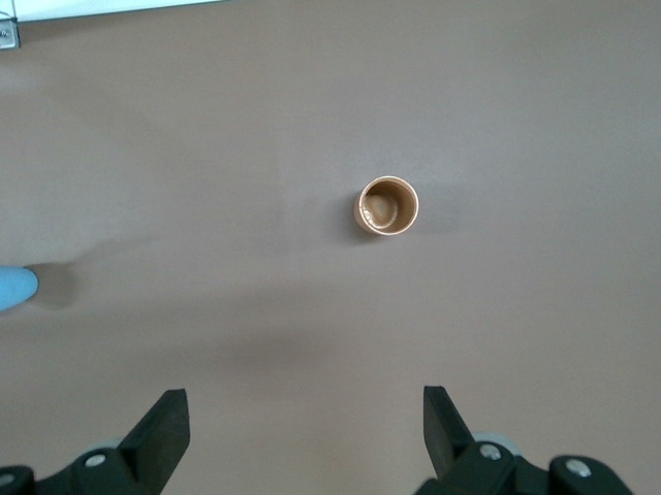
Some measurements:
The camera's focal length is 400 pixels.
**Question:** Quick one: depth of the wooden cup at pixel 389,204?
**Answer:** Somewhere near 65.1 centimeters.

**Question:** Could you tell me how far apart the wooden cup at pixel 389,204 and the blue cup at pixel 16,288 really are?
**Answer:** About 60.3 centimeters apart.

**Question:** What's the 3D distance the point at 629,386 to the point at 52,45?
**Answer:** Roughly 113.5 centimeters in a straight line.

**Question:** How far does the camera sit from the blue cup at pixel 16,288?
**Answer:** I'd estimate 61.7 centimeters.

